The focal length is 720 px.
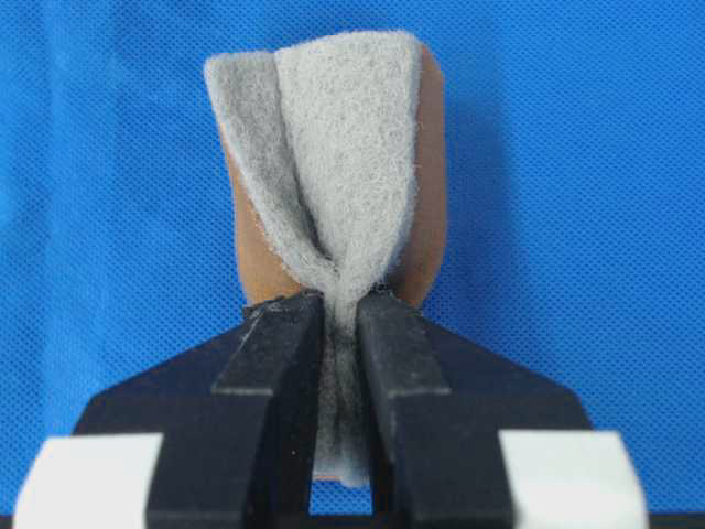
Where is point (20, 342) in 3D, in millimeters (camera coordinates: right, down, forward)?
(-81, 17, 176)

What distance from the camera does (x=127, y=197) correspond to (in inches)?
7.16

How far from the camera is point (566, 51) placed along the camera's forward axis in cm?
18.8

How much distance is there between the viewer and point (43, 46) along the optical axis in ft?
0.62

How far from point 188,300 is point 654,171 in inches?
4.81

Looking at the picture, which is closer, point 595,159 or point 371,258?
point 371,258

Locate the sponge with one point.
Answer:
(331, 154)

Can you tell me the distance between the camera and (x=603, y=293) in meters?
0.18

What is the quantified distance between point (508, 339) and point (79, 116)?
4.87 inches

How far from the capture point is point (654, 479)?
0.17m

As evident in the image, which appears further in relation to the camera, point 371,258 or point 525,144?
point 525,144

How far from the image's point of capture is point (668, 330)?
0.17m

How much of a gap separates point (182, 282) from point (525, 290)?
8.5 cm

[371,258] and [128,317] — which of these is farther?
[128,317]

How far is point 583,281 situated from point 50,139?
141 mm

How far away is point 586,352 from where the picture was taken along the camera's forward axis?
0.17 meters

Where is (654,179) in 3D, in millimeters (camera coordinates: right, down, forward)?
(78, -24, 182)

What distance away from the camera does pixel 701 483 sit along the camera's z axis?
0.17 metres
